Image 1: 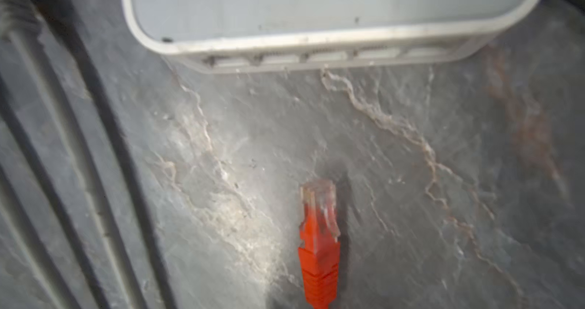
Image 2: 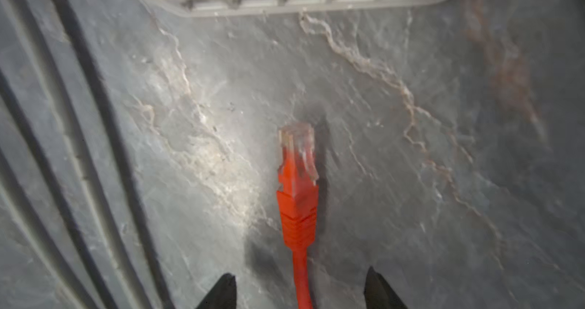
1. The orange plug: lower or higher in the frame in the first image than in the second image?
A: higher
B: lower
B
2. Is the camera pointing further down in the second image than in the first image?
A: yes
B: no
A
